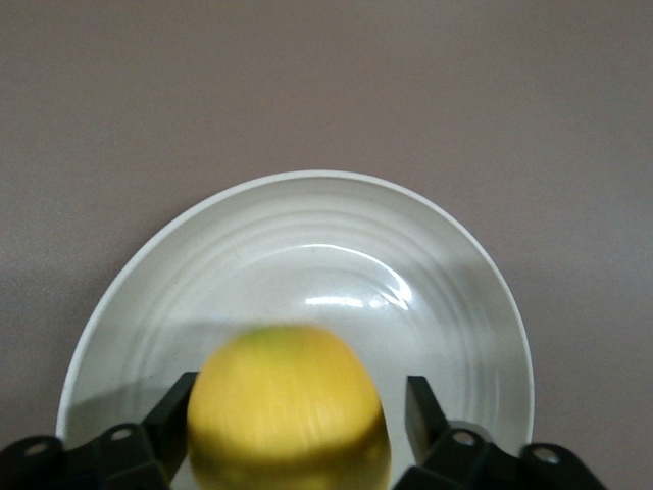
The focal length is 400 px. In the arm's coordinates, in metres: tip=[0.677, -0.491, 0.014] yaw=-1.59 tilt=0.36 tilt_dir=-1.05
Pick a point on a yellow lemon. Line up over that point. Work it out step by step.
Yellow lemon: at (286, 409)
Where the gripper would land: (304, 398)
Gap right in the picture ≈ -0.016 m
Gap up in the picture ≈ 0.009 m (measured parallel to the ground, though from here the point appears below the landing spot)
Picture right, in the arm's axes = (cos(yaw), sin(yaw)) = (cos(-1.59), sin(-1.59)) = (-0.019, -1.000)
Picture up, in the arm's axes = (-sin(yaw), cos(yaw)) = (1.000, -0.019)
Move = gap right · picture right + gap up · picture up = -0.016 · (-0.019, -1.000) + 0.009 · (1.000, -0.019) = (0.009, 0.016) m
Goal = tip + move = (0.677, -0.491) + (0.009, 0.016) = (0.686, -0.475) m
Length of the move = √(0.009² + 0.016²) = 0.018 m
Lined up already (within 0.02 m)? 0.018 < 0.02, so yes
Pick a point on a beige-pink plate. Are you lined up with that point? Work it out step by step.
Beige-pink plate: at (306, 235)
Where the gripper would land: (304, 398)
Gap right in the picture ≈ 0.003 m
Gap up in the picture ≈ 0.069 m
Picture right, in the arm's axes = (cos(yaw), sin(yaw)) = (cos(-1.59), sin(-1.59)) = (-0.019, -1.000)
Picture up, in the arm's axes = (-sin(yaw), cos(yaw)) = (1.000, -0.019)
Move = gap right · picture right + gap up · picture up = 0.003 · (-0.019, -1.000) + 0.069 · (1.000, -0.019) = (0.069, -0.004) m
Goal = tip + move = (0.677, -0.491) + (0.069, -0.004) = (0.746, -0.495) m
Length of the move = √(0.069² + (-0.004)²) = 0.069 m
Lined up (within 0.02 m)? 0.069 ≥ 0.02, so no
